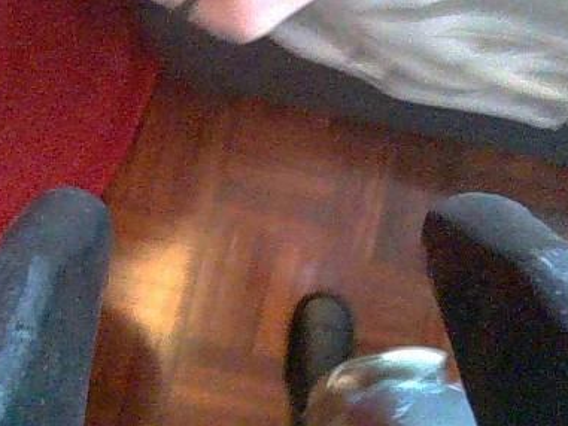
Between pixel x=9, y=173 and pixel x=176, y=288, the nearer to the camera turns out to be pixel x=9, y=173.
Between pixel x=9, y=173 and pixel x=176, y=288, the distance is 27.3 centimeters.
The range from the camera to pixel x=169, y=402 is 66.7 centimeters.
The distance separating pixel x=374, y=163 and pixel x=327, y=195 is roughly 6.5 centimeters.
The straight-line distance between pixel x=373, y=291 and pixel x=169, y=402 is 26.0 centimeters.
From where the picture was taken, pixel x=374, y=163 is about 68.1 centimeters away.
In camera coordinates, pixel x=306, y=315 has a depth of 65.7 centimeters.
